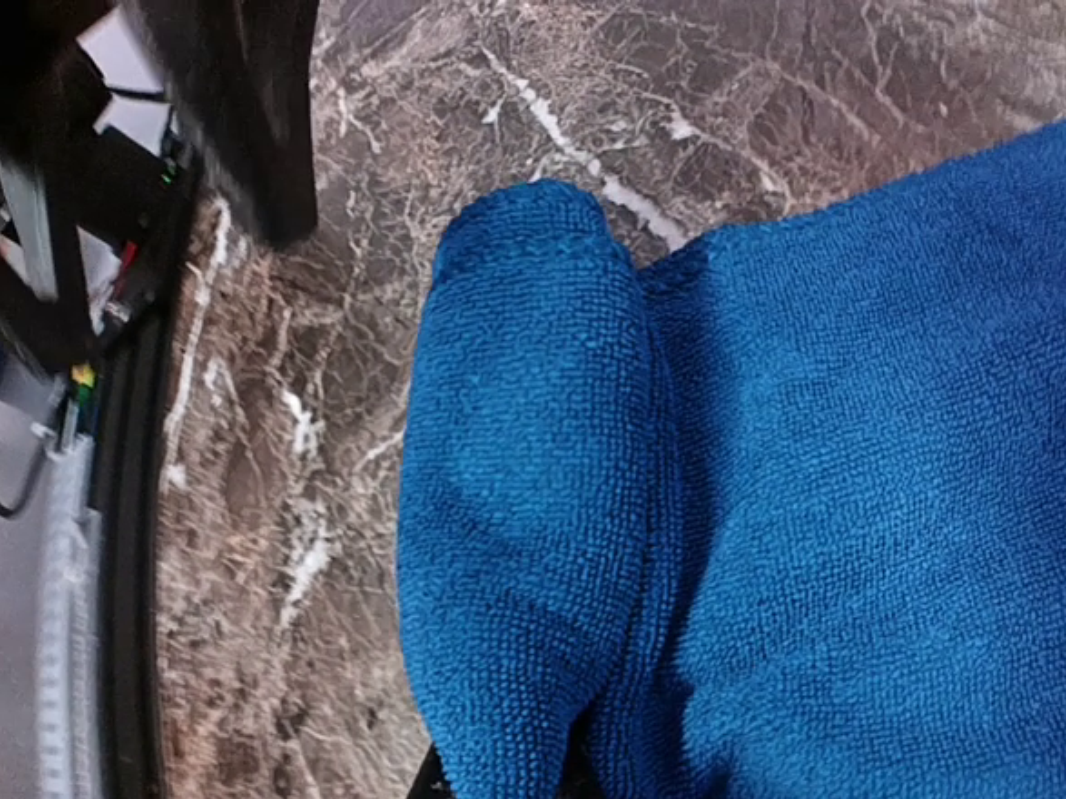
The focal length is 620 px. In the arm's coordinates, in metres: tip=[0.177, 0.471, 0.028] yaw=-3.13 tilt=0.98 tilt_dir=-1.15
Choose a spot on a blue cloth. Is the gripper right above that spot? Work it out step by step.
Blue cloth: pixel (750, 498)
Where the gripper would land: (504, 752)
Offset right in the image: about 0.042 m
Offset up in the image: about 0.039 m
Image right, in the arm's axes = (cos(yaw), sin(yaw)) = (cos(-3.13), sin(-3.13)) = (-1.000, -0.012)
Image up, in the arm's axes = (-sin(yaw), cos(yaw)) = (0.012, -1.000)
Move = offset right * image right + offset up * image up = 0.042 * (-1.000, -0.012) + 0.039 * (0.012, -1.000) = (-0.042, -0.040) m
New position = tip + move = (0.177, 0.471) + (-0.042, -0.040) = (0.135, 0.431) m
Length of the move = sqrt((-0.042)^2 + (-0.040)^2) = 0.058 m
Lined up (within 0.02 m)? 0.058 >= 0.02, so no
